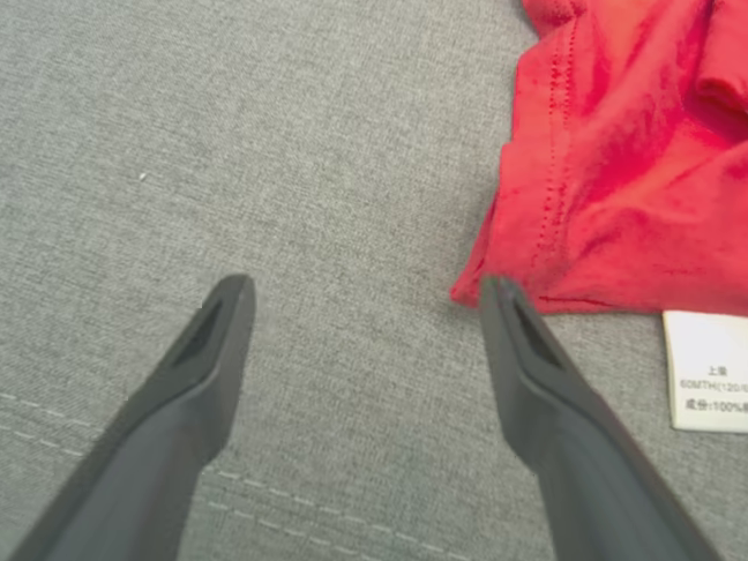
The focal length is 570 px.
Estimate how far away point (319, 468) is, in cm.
13.9
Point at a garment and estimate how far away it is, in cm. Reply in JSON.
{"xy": [737, 45], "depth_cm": 19.7}
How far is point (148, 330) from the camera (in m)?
0.147
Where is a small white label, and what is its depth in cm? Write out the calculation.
Pixel: (716, 376)
Endpoints: (712, 314), (721, 430)
Size in the image = √((721 − 712)² + (430 − 314)²) = 116 px
True size ≈ 3.2 cm
Depth = focal length × true size ÷ size in the image = 570 × 3.2 ÷ 116 = 15.7 cm
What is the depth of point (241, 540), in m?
0.135
